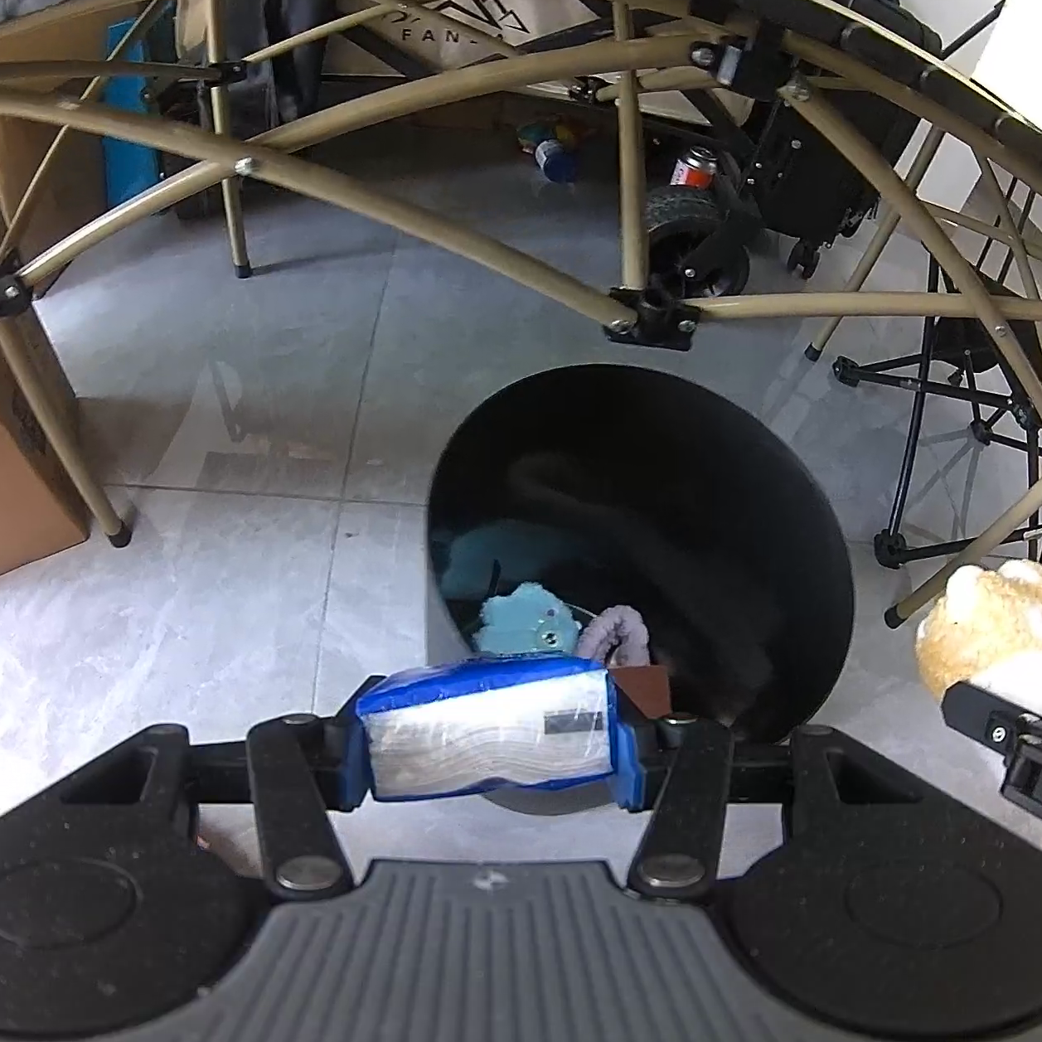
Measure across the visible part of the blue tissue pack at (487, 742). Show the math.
Actual size: about 2.7 cm
Opposite edges: (482, 657), (491, 789)
Apparent size = sqrt((491 - 482)^2 + (789 - 657)^2) = 132 px
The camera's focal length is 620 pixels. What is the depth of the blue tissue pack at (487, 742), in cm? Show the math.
Depth = focal length * actual size / apparent size = 620 * 2.7 / 132 = 12.7 cm
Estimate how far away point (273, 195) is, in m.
0.855
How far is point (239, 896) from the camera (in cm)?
5.3
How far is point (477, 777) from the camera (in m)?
0.114
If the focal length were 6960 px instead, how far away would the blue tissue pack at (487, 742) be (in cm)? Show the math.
Depth = focal length * actual size / apparent size = 6960 * 2.7 / 132 = 142.4 cm
